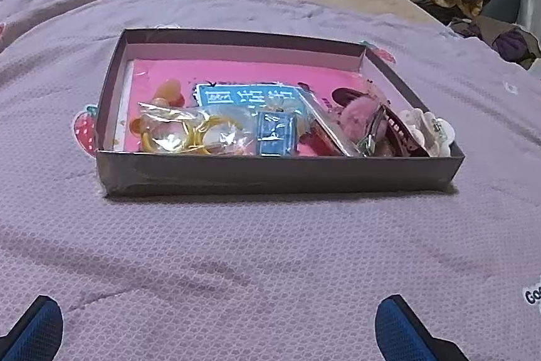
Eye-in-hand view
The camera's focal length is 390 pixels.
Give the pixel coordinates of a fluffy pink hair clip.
[355, 110]

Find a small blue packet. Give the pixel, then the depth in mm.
[275, 135], 281 mm

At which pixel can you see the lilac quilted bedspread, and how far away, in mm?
[217, 267], 230 mm

